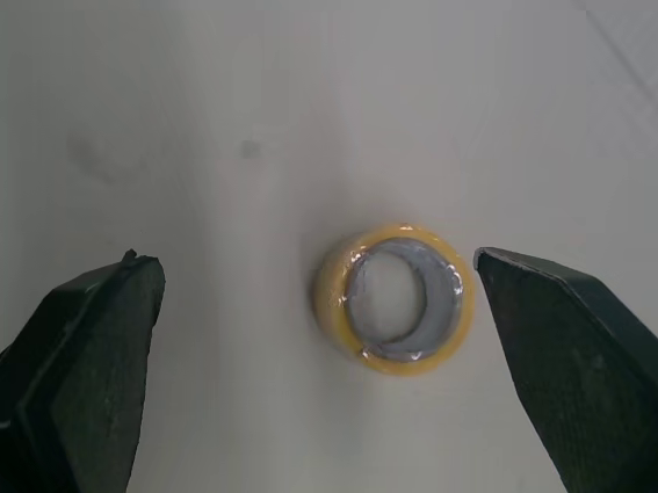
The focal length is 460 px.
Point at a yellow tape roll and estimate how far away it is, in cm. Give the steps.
Pixel: (331, 284)
Endpoints: (332, 254), (462, 341)
Apparent size = √((462 − 332)² + (341 − 254)²) = 156 px
Physical size ≈ 4.3 cm
Depth = focal length × physical size ÷ apparent size = 460 × 4.3 ÷ 156 = 12.7 cm
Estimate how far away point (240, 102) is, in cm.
13.9
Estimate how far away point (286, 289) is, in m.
0.13
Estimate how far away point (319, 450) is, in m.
0.12
